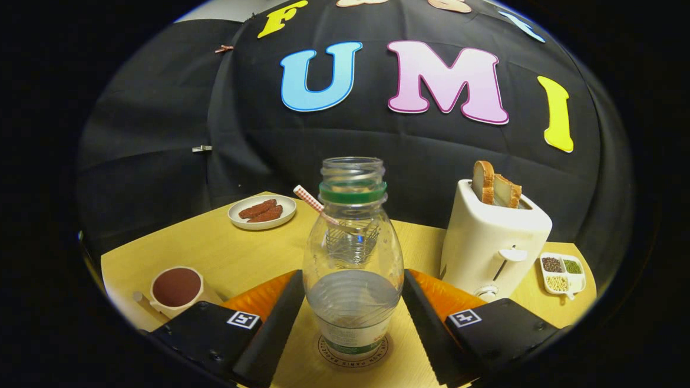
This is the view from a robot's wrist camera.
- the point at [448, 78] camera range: 37 centimetres
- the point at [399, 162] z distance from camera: 51 centimetres
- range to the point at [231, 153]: 86 centimetres
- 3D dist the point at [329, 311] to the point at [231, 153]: 101 centimetres
